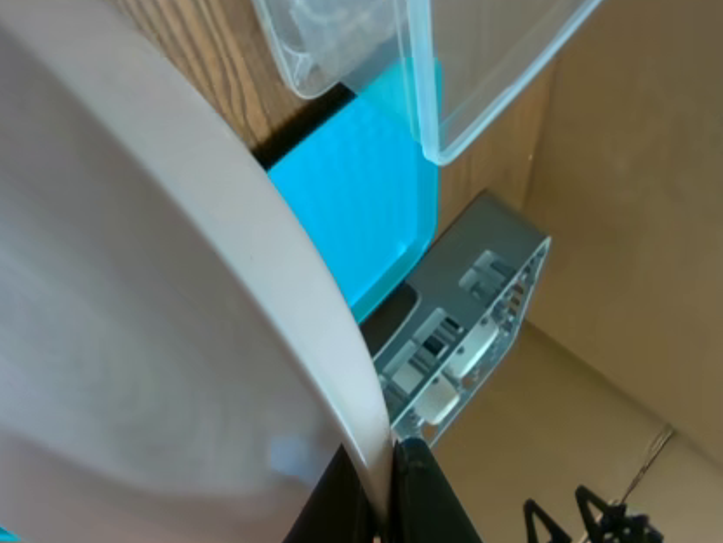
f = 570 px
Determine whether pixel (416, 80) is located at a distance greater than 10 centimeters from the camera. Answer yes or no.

Yes

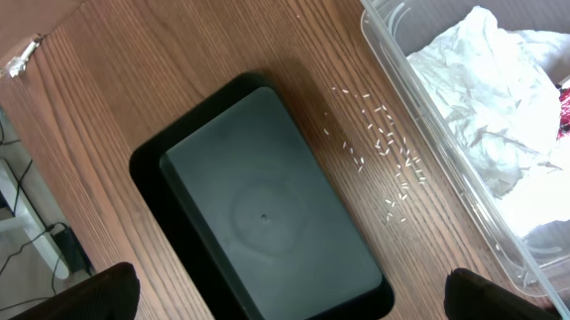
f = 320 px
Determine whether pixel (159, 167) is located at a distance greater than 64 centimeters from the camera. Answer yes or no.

No

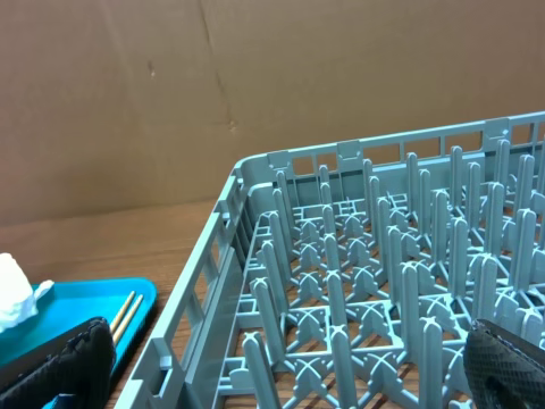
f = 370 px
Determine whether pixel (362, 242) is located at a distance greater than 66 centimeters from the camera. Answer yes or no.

No

